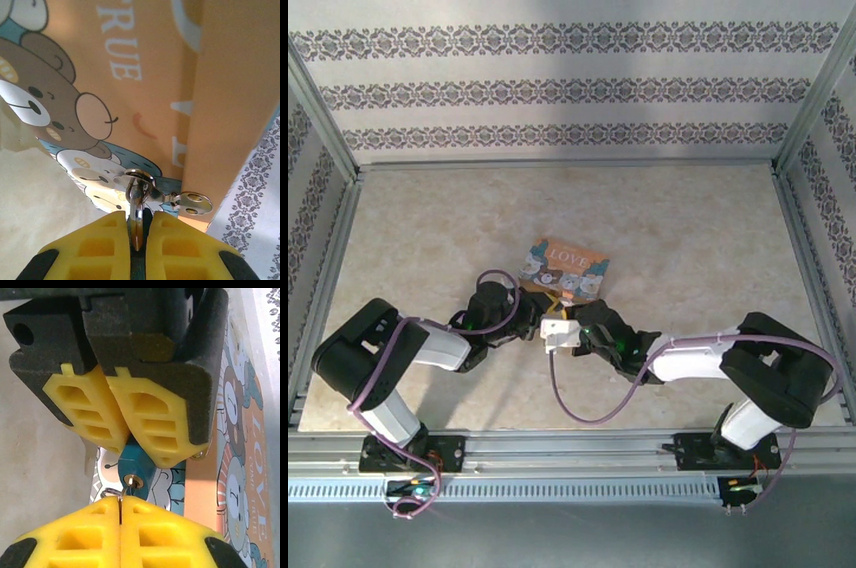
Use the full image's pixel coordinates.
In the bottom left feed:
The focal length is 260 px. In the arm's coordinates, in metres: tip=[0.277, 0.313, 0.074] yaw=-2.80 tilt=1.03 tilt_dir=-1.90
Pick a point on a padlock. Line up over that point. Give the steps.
Padlock: at (136, 465)
Spot straight below the gripper: (29, 503)
Gap right in the picture ≈ 0.002 m
Gap up in the picture ≈ 0.016 m
Picture right, in the arm's axes = (cos(yaw), sin(yaw)) = (cos(-2.80), sin(-2.80)) = (-0.942, -0.335)
Picture up, in the arm's axes = (-sin(yaw), cos(yaw)) = (0.335, -0.942)
Move = gap right * picture right + gap up * picture up = 0.002 * (-0.942, -0.335) + 0.016 * (0.335, -0.942) = (0.003, -0.016) m
Target = tip + move = (0.277, 0.313) + (0.003, -0.016) = (0.280, 0.297) m
Length of the move = sqrt(0.003^2 + (-0.016)^2) = 0.016 m
Lined up already (within 0.02 m)? 0.016 < 0.02, so yes
